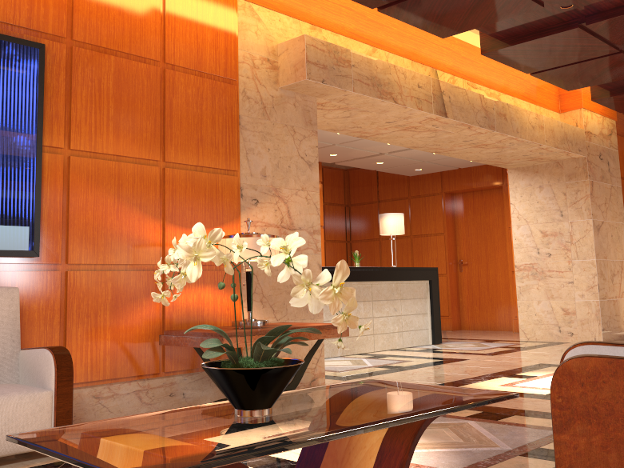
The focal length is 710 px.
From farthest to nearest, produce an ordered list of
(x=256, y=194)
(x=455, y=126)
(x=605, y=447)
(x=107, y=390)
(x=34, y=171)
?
(x=455, y=126), (x=256, y=194), (x=107, y=390), (x=34, y=171), (x=605, y=447)

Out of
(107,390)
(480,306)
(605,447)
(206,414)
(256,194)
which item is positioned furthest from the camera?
(480,306)

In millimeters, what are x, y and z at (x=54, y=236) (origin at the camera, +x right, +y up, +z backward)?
(-1744, -16, -4773)

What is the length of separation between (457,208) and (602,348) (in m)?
11.0

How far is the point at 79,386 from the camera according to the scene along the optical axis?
4.87 meters

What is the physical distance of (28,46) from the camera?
465 centimetres

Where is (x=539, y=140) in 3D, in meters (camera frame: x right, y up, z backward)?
(3.09, 1.27, -9.63)

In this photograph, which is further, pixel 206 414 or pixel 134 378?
pixel 134 378

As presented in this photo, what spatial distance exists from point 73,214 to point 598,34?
5333mm

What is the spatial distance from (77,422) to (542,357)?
5749 millimetres

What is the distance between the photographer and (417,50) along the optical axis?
824 centimetres

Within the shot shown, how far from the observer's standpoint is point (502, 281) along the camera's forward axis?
13.5 m

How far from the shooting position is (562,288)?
11.0 m

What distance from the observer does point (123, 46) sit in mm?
5260

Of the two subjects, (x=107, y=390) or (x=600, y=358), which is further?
(x=107, y=390)

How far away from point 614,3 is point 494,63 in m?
3.24

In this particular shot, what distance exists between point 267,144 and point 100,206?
6.02 ft

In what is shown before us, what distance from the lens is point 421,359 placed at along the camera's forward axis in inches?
342

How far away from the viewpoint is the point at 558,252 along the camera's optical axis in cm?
1103

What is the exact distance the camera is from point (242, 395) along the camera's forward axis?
86.9 inches

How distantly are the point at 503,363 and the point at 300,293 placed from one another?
645 cm

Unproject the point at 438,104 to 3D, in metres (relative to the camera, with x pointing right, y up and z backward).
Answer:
(1.41, 1.44, -7.84)

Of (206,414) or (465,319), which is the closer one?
(206,414)
